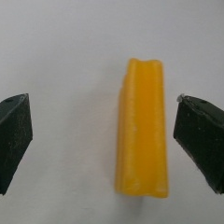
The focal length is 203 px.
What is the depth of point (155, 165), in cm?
14.0
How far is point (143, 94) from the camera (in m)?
0.160
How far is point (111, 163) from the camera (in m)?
0.205
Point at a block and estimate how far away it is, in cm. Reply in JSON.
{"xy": [142, 130], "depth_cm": 14.8}
